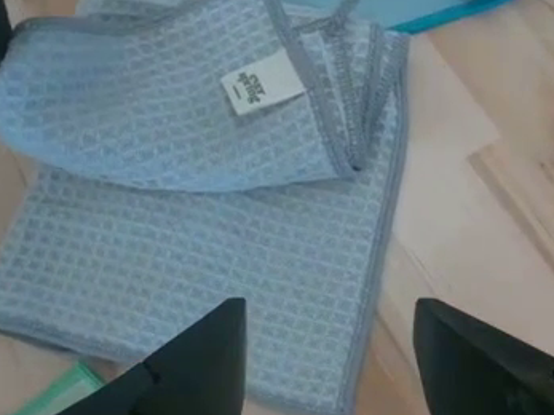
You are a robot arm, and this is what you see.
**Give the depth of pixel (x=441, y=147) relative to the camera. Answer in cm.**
25.2 cm

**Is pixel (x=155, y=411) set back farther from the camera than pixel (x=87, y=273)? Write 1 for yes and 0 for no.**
0

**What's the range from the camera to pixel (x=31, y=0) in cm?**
30.6 cm

